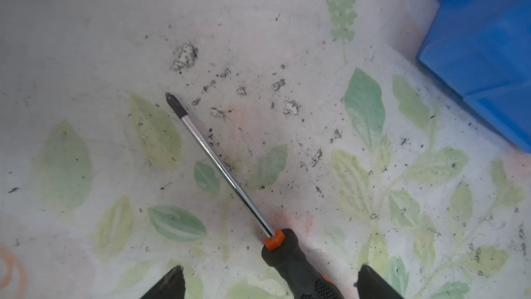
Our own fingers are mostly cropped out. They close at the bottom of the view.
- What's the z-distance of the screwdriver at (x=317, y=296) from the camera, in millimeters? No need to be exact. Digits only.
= 121
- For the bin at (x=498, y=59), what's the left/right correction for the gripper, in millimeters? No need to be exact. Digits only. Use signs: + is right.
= +112
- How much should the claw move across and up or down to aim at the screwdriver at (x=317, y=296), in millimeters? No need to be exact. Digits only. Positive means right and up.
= (+28, -33)
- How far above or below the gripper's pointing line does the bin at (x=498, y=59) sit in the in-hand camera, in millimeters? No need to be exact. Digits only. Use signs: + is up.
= +89
